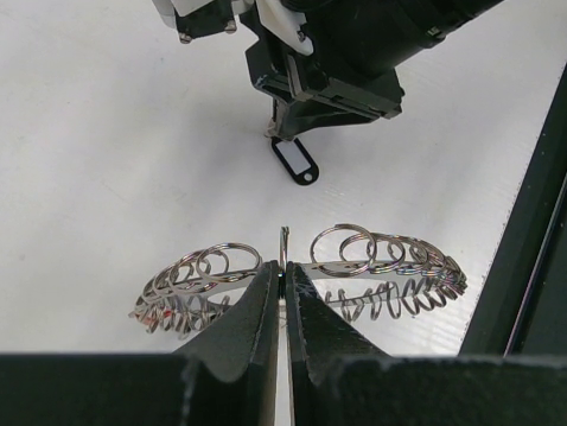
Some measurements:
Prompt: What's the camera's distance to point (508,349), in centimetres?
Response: about 32.3 cm

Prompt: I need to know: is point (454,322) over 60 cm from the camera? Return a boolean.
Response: false

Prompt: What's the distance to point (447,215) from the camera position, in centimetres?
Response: about 34.8 cm

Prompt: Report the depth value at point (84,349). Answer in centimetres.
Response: about 31.1 cm

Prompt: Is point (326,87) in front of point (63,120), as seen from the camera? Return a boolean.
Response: true

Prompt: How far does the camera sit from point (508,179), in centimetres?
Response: about 35.9 cm

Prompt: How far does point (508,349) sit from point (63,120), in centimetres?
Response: about 37.0 cm

